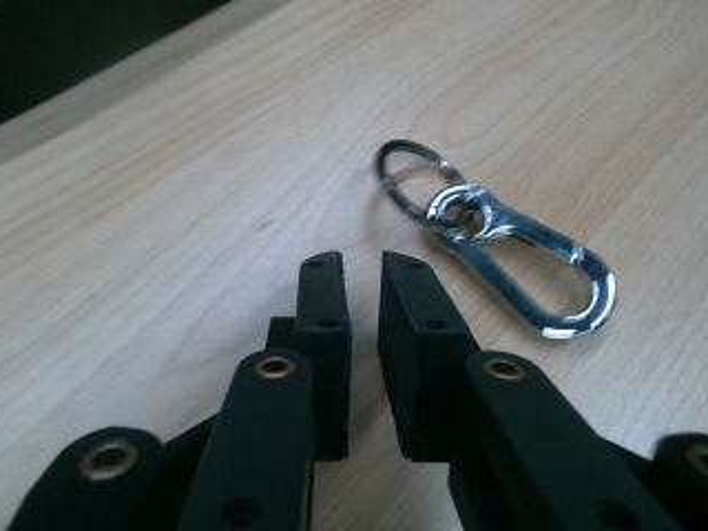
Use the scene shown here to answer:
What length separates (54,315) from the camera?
107 millimetres

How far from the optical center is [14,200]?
12.0 cm

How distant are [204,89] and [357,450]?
0.368 feet

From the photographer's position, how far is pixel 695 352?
11.8cm

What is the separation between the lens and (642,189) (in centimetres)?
14.0

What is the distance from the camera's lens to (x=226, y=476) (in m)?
0.05

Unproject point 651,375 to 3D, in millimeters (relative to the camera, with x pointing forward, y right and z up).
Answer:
(114, 67, -25)

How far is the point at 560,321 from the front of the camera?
11.1 centimetres

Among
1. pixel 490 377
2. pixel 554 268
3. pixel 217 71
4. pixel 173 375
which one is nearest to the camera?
pixel 490 377

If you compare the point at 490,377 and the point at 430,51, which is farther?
the point at 430,51

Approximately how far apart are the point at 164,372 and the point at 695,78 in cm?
18.4

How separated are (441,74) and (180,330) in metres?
0.11

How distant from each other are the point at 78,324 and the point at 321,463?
64 mm

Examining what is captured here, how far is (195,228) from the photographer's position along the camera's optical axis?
121 millimetres

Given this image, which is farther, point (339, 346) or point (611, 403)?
point (611, 403)

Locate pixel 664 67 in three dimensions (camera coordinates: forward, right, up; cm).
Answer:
(16.5, 10.1, 6.5)

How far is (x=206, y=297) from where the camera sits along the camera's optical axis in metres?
0.11

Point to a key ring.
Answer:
(509, 251)
